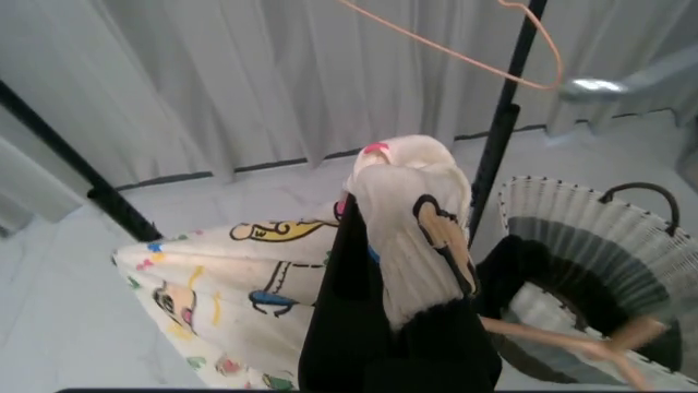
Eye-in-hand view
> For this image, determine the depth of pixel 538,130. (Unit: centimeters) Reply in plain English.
154 centimeters.
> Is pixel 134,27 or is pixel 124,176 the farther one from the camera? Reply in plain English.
I'd go with pixel 124,176.
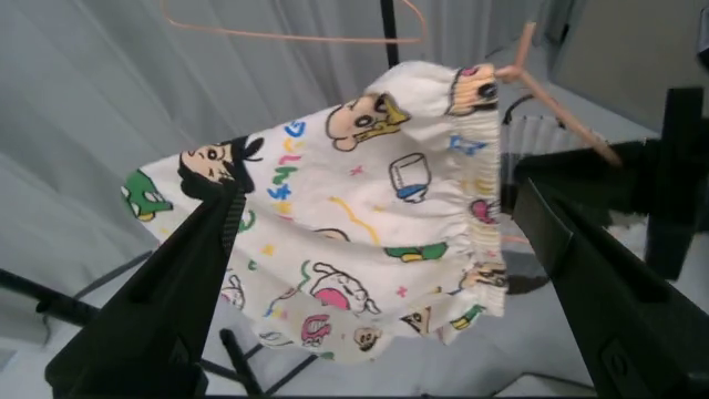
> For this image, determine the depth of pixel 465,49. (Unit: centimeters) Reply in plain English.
161 centimeters.
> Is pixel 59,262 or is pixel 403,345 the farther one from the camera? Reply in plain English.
I'd go with pixel 59,262.
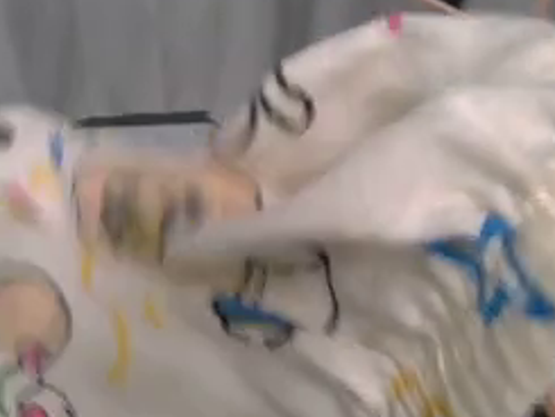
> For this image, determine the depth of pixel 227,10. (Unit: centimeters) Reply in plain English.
138 centimeters.
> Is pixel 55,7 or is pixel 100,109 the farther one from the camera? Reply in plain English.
I'd go with pixel 100,109.
